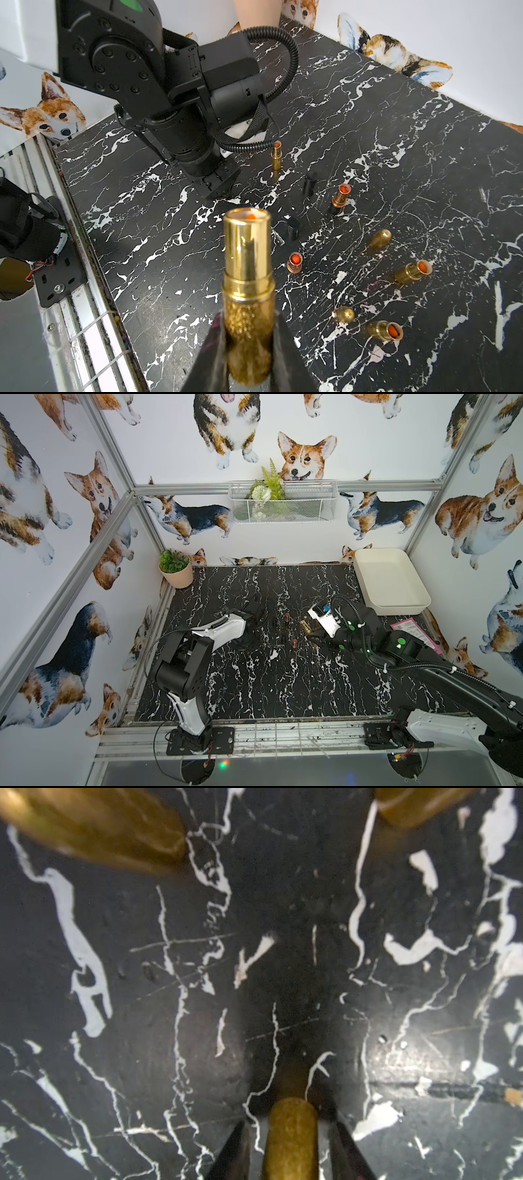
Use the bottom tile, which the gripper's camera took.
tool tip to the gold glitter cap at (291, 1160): 0.02 m
